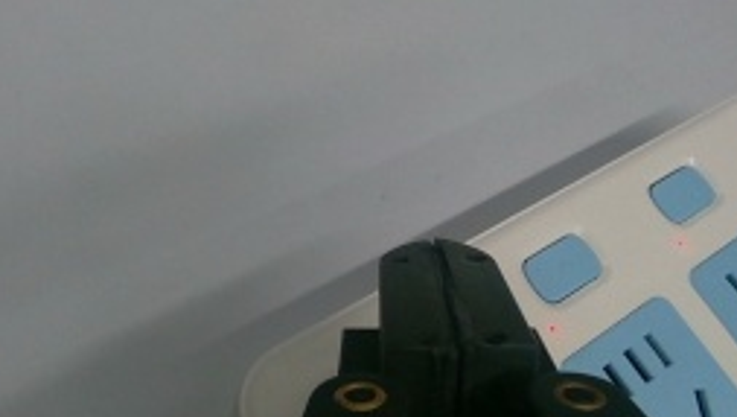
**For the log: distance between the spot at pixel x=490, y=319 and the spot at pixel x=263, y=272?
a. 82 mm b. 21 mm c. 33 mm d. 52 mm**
a

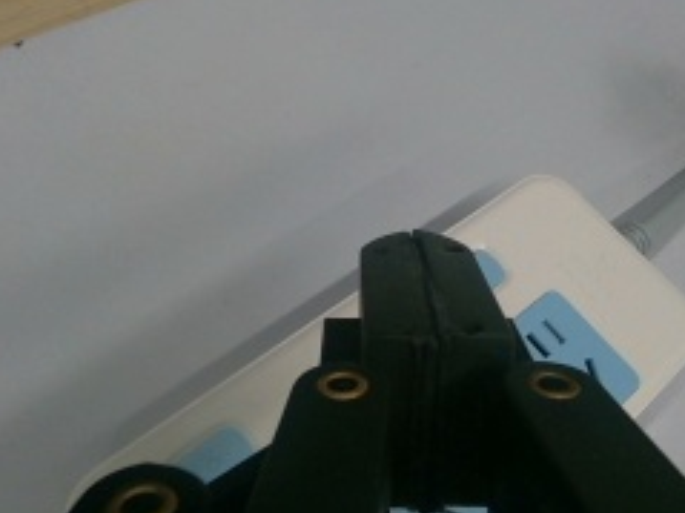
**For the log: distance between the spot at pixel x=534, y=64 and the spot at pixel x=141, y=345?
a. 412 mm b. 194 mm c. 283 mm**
b

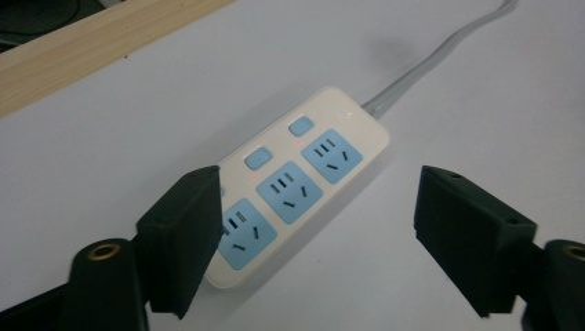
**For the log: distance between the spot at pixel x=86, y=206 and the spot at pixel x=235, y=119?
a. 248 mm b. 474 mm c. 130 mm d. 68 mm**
c

